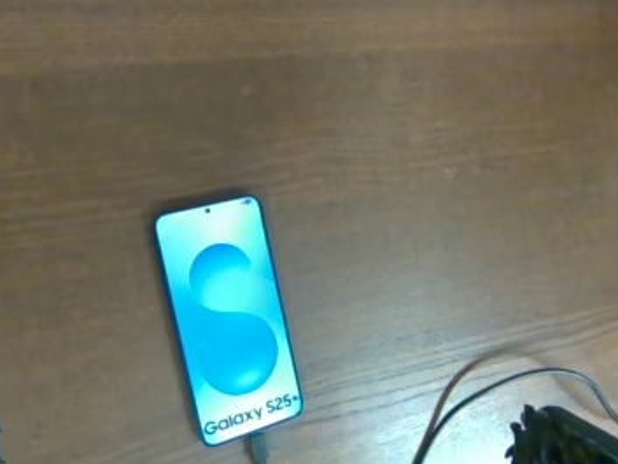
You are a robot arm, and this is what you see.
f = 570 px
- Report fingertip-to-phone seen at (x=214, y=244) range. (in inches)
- 11.2 inches
